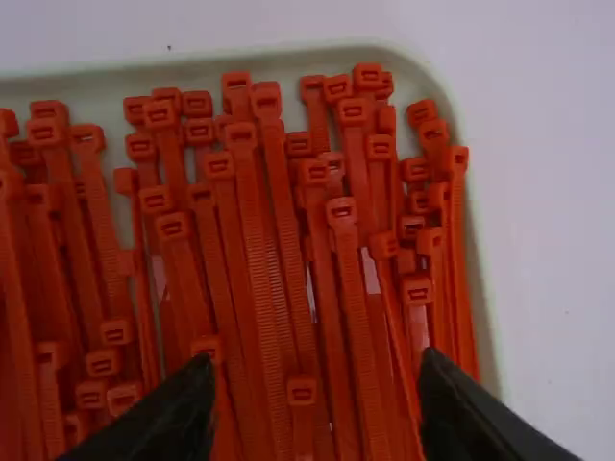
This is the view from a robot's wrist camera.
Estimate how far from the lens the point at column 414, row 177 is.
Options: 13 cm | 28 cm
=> 13 cm
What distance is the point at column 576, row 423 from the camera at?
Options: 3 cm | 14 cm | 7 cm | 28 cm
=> 14 cm
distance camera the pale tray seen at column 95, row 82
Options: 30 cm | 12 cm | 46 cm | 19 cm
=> 12 cm
